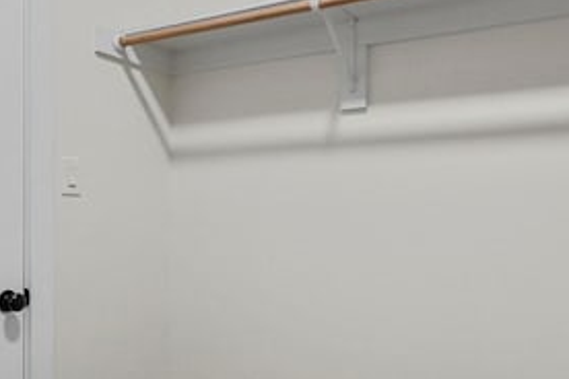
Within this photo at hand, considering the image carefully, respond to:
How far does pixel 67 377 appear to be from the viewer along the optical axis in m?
1.87

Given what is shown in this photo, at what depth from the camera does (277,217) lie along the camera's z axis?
2.14 metres

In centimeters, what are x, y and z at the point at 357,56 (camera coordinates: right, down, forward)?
(21, -40, 200)

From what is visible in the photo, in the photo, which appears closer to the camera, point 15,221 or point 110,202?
point 15,221

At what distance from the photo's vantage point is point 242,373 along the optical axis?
2.20m

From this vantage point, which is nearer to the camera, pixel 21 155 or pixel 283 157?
pixel 21 155

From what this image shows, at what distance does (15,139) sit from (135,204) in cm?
53

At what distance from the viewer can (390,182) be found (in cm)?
196

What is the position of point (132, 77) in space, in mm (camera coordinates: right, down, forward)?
(-509, -373, 2157)

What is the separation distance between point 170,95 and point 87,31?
0.43 m

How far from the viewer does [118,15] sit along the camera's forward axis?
210 cm

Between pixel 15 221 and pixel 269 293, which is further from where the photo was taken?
pixel 269 293

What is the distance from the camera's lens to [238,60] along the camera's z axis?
2.21 m

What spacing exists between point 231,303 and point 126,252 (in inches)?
15.6

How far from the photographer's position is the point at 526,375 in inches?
70.0

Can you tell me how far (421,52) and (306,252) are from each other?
69 centimetres

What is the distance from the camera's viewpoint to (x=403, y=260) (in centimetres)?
194

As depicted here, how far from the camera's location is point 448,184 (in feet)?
6.18

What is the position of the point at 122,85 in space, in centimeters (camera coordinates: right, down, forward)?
(-53, -34, 211)

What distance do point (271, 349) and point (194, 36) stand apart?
1052 millimetres

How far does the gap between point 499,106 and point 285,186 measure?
2.23 feet
